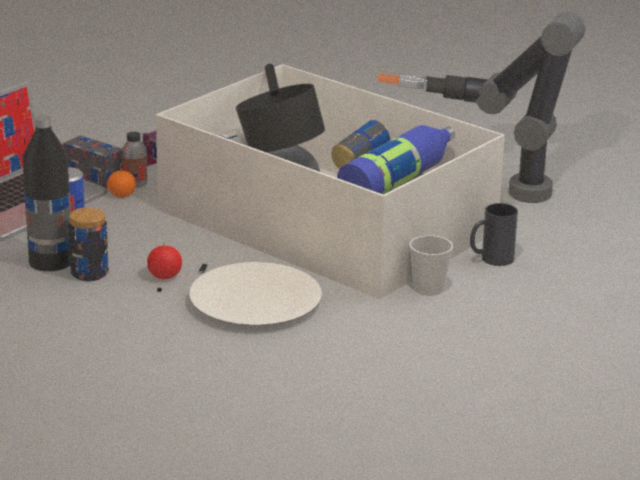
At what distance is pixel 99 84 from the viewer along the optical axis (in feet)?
14.272

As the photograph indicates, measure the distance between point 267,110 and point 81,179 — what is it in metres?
0.409

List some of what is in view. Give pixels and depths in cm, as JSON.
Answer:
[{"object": "cup", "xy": [430, 263], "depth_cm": 333.4}, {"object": "box", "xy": [93, 159], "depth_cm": 378.5}]

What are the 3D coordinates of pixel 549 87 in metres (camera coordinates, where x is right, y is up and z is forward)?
(0.483, 0.321, 3.655)

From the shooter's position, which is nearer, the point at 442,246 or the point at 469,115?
the point at 442,246

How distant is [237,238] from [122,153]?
0.382 metres

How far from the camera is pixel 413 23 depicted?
4806mm

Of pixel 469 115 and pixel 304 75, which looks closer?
pixel 304 75

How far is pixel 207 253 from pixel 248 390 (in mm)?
539

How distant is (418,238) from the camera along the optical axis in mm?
3388

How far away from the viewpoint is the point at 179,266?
3.399 metres

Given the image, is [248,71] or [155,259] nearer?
[155,259]

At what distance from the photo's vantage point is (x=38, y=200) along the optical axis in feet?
11.057

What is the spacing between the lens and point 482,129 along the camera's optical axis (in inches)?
140.40

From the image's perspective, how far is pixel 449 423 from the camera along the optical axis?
9.723ft

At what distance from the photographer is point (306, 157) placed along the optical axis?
3706 mm

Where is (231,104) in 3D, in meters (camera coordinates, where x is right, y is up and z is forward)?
(-0.192, 0.295, 3.777)

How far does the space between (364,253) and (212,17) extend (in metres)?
1.656
